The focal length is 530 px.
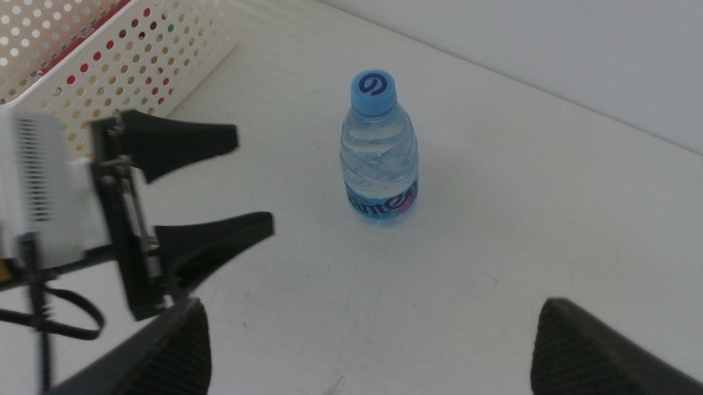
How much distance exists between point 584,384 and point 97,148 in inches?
11.76

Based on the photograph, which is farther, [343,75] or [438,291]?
[343,75]

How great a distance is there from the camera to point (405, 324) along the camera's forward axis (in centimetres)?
45.3

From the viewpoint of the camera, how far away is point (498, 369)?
431mm

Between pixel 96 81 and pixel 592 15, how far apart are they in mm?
439

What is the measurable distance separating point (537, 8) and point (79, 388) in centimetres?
51.2

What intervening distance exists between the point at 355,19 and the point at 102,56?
0.30 m

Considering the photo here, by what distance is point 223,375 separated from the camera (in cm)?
43.8

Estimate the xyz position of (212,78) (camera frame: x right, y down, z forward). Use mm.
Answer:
(-159, -136, 607)

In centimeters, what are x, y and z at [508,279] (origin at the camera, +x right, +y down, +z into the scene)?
(13.6, 7.1, 46.9)

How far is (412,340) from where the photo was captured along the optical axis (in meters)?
0.45

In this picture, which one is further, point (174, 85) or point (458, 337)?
point (174, 85)

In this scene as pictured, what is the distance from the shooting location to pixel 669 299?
1.487 feet

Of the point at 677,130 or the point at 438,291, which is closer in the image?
the point at 438,291

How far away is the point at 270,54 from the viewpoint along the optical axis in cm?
62.1

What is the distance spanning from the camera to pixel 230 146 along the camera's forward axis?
14.69 inches

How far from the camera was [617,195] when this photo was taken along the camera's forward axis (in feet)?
1.66

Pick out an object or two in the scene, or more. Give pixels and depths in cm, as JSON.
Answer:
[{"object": "bottle", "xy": [380, 155], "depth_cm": 40.8}, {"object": "dustbin", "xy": [142, 37], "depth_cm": 49.9}]
